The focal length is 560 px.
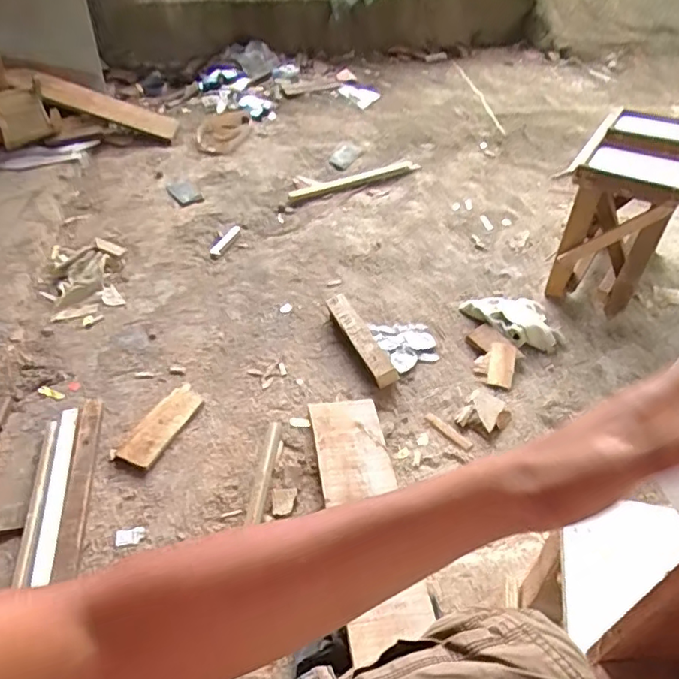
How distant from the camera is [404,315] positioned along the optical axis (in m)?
1.204

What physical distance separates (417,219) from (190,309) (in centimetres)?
65.0

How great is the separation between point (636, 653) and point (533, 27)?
106.87 inches

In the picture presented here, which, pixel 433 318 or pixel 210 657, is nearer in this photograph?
pixel 210 657

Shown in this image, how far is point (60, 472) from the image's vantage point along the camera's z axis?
0.897 m

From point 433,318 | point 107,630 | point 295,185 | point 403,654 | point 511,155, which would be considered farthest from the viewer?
point 511,155

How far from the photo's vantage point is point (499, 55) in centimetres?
235.6

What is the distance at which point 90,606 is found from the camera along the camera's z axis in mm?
283

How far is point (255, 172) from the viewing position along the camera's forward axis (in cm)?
163.4

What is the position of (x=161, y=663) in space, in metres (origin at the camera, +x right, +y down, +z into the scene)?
(-0.090, 0.164, 0.280)

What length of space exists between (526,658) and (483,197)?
136.3 cm

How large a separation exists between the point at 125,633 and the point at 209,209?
130.8cm

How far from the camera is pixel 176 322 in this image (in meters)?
1.184

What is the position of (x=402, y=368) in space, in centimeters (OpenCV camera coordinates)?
(12.6, 5.7, 110.5)

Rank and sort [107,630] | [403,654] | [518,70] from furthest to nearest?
[518,70], [403,654], [107,630]

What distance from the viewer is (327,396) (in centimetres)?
104.6

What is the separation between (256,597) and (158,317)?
38.78 inches

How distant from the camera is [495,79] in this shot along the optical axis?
2163mm

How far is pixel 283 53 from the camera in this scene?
2.262 metres

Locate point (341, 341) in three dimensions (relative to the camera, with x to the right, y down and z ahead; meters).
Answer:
(0.004, 0.004, 1.150)

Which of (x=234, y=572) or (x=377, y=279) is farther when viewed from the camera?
(x=377, y=279)

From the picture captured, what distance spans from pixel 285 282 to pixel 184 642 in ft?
3.391

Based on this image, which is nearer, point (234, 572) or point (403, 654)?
point (234, 572)
